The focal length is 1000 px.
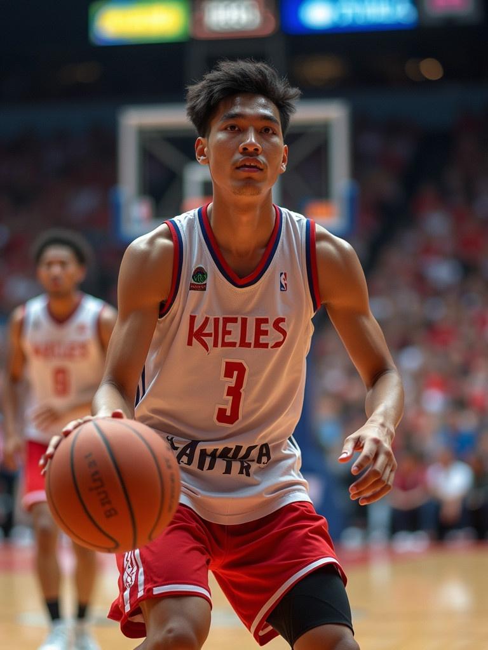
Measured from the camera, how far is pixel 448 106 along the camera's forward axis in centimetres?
1869

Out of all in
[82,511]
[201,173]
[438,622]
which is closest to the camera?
[82,511]

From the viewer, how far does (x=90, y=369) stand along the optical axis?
582 cm

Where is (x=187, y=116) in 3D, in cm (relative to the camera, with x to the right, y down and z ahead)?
(-19, -71, 340)

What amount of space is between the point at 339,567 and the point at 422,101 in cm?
1680

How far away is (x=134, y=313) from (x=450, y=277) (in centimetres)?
1258

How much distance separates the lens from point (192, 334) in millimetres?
3117

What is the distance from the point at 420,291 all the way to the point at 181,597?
41.6 ft

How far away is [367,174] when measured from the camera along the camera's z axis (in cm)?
1759

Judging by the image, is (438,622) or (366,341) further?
(438,622)

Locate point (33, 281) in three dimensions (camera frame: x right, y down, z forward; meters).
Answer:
(-3.49, -0.72, 16.52)

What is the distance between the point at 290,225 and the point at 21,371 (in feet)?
10.5

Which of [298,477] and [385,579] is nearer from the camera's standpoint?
[298,477]

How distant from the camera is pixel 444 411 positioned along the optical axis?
12.3 m

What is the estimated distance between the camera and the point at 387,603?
697cm

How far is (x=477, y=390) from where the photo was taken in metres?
12.5

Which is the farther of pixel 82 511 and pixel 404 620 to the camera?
pixel 404 620

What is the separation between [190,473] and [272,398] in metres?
0.35

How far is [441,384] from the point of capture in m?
13.0

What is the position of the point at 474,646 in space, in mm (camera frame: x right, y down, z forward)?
(1237, 1728, 5359)

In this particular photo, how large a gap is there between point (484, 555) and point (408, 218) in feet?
27.0

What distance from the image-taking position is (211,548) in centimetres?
304

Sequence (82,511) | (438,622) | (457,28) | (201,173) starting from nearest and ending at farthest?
(82,511), (438,622), (201,173), (457,28)
